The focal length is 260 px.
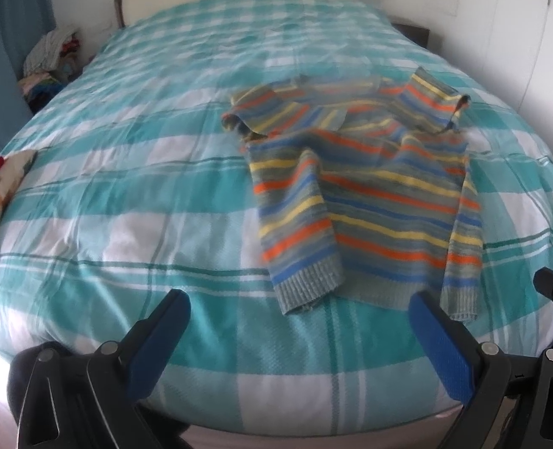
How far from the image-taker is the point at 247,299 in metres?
0.229

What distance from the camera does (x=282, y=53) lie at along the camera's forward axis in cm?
62.6

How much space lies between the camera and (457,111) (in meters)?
0.358

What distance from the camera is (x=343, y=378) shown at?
181mm

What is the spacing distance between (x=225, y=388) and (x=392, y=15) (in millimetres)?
2244

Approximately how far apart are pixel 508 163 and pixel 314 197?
364mm

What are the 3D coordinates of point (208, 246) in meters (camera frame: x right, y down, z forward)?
(-0.071, 0.023, 0.267)

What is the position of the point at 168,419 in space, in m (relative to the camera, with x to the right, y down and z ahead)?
(-0.103, 0.178, 0.174)

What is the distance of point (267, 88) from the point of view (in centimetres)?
43.7

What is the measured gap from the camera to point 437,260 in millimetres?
227

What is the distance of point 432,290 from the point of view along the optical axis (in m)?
0.212

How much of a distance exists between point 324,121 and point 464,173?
228 mm

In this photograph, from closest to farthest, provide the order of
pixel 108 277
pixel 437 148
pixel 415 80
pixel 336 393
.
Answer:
1. pixel 336 393
2. pixel 108 277
3. pixel 437 148
4. pixel 415 80

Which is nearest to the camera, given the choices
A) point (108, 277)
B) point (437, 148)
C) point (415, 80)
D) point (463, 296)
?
point (463, 296)

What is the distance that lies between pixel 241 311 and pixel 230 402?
0.272 feet

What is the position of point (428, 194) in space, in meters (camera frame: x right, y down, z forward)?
(0.181, -0.036, 0.274)

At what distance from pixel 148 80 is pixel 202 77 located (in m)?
0.219

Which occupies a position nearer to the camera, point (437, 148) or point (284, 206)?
point (284, 206)

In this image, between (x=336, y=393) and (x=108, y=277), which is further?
(x=108, y=277)

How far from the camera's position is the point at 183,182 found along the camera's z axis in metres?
0.332

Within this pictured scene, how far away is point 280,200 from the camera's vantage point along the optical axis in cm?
27.9

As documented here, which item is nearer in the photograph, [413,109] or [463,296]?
[463,296]

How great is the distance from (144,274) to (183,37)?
133.9cm
